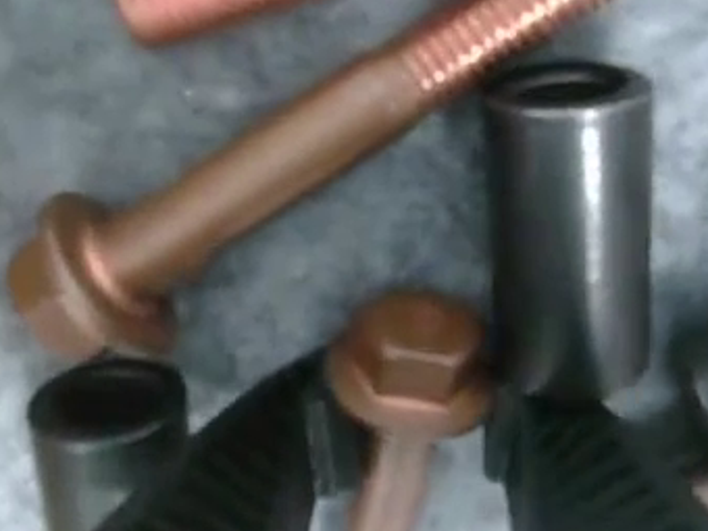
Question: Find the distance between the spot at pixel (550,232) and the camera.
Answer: 94 millimeters

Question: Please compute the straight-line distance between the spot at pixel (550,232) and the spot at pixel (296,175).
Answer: 27 millimeters

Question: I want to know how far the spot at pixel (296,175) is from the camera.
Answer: 98 millimeters

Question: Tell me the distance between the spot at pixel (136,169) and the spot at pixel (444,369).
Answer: 42 millimeters

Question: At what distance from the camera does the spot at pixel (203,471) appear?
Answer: 101 millimeters

